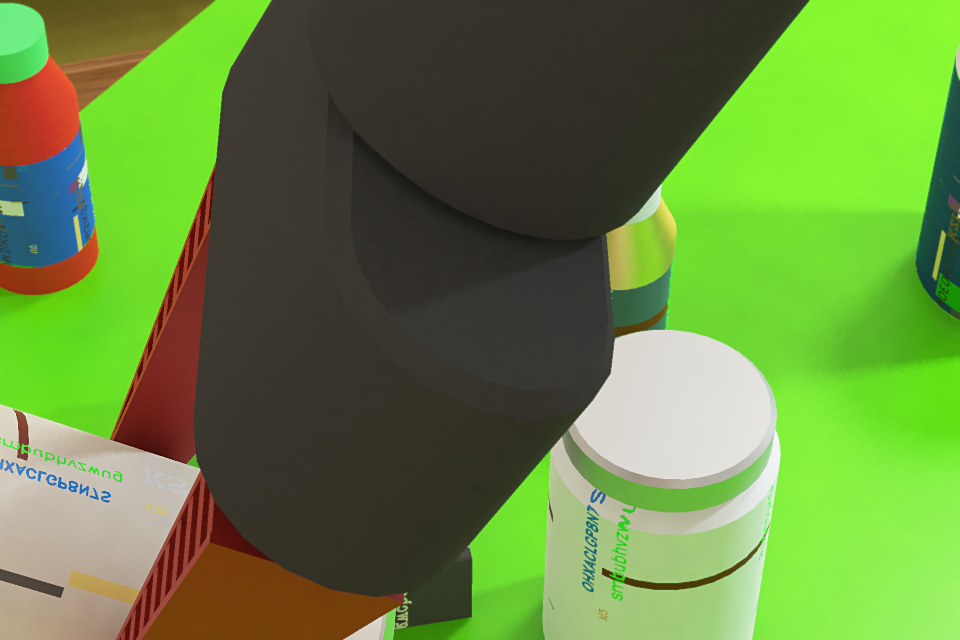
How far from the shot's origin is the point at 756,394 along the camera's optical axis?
28.34 inches

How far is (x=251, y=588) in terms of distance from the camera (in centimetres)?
42.6

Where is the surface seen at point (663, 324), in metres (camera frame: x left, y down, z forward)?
(-0.068, 0.002, 0.867)

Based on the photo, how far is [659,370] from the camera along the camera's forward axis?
726mm

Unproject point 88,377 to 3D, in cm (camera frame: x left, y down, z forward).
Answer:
(14.7, 2.2, 88.2)

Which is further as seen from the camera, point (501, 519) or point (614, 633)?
point (501, 519)

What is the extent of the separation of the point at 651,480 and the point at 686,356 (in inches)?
2.04

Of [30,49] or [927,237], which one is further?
[927,237]

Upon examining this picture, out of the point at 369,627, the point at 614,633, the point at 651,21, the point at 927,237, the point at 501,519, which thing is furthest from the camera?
the point at 927,237

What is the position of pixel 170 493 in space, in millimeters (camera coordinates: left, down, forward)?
(67, 38, 511)

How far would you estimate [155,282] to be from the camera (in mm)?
917

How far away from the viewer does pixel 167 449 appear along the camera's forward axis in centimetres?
54.5

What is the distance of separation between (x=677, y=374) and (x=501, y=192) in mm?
343

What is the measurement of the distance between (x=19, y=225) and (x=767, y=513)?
32.0 cm

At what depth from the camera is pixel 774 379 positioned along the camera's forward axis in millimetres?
885

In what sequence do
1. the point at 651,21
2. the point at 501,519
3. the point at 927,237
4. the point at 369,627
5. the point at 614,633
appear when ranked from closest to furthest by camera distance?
the point at 651,21, the point at 369,627, the point at 614,633, the point at 501,519, the point at 927,237

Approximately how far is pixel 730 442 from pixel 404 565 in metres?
0.315

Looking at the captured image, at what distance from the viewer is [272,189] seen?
0.418 metres

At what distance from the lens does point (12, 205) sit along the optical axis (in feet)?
2.879

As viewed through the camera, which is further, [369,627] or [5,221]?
[5,221]

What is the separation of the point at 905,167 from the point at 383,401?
0.628 meters

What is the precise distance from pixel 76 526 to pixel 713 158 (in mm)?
524

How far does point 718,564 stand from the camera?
28.45 inches
